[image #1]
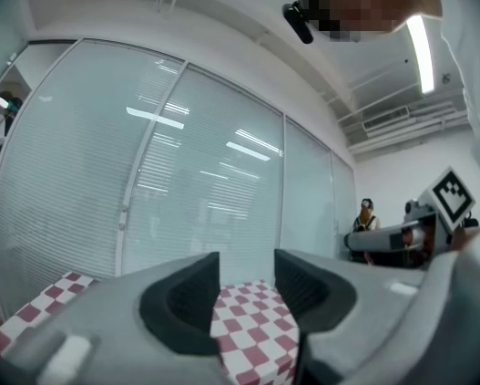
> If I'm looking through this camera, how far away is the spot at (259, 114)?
I'd estimate 1.29 m.
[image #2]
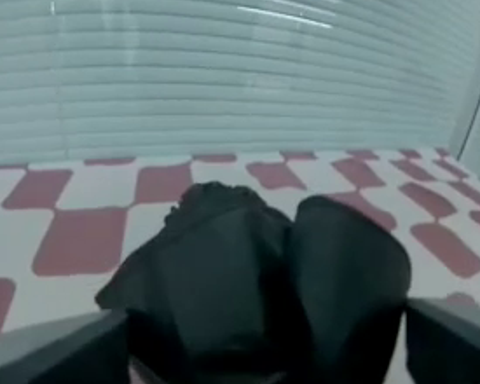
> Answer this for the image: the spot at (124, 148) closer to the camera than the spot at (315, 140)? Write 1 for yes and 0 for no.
1
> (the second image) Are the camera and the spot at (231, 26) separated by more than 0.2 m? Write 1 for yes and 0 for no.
1
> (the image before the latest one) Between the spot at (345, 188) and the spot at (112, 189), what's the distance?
Straight line: 3.34 m.
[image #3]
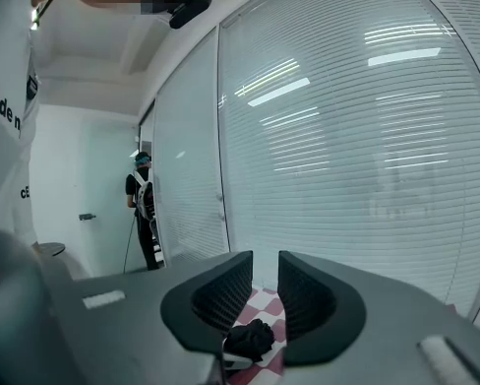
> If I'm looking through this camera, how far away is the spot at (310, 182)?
Somewhere near 0.46 m.
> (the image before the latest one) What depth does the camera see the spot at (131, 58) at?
It's about 0.31 m away.
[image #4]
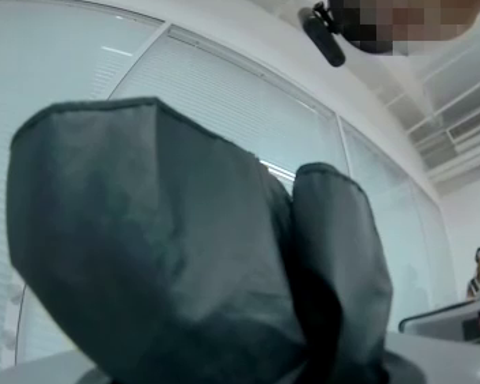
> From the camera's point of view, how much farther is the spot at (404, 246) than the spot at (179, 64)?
Close to 0.42 m.
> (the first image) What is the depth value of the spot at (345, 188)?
I'd say 2.37 m.
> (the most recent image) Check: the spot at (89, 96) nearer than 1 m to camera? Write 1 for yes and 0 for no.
1
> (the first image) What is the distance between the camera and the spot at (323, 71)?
About 1.64 m.
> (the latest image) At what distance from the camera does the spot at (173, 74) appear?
It's 0.76 m away.
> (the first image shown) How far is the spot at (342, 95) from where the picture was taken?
1.95 m or so.
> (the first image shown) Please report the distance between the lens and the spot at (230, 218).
It's roughly 0.99 m from the lens.
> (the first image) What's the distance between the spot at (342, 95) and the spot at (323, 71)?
Looks like 0.69 m.
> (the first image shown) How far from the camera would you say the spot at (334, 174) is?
The spot at (334, 174) sits about 2.11 m away.
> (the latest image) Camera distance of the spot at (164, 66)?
It's 0.76 m away.
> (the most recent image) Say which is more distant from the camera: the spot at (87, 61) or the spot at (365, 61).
Farther: the spot at (365, 61)
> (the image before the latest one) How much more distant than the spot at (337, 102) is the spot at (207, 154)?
The spot at (207, 154) sits 0.46 m further back.
